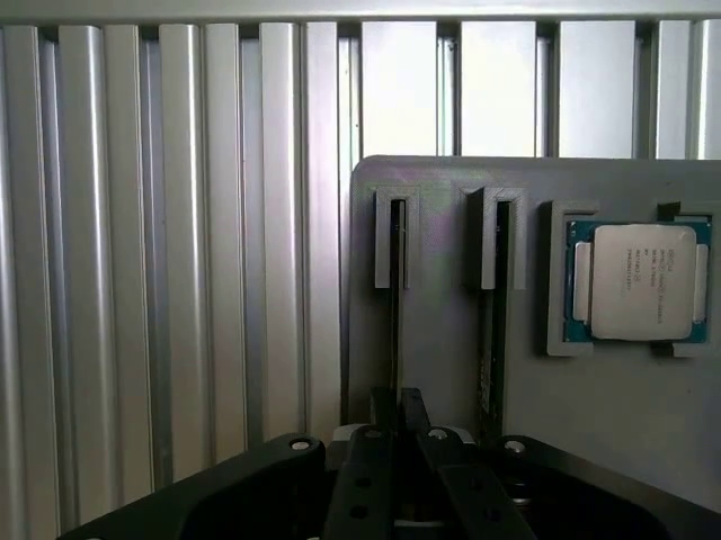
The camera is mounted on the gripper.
direct distance pixel <193, 334>–the table seen at <170, 281>: 0.9 inches
pixel <255, 361> distance to camera: 7.2 inches
pixel <18, 381> camera distance: 7.2 inches
the processor seen at <642, 281>–pixel <18, 381> distance: 9.8 inches
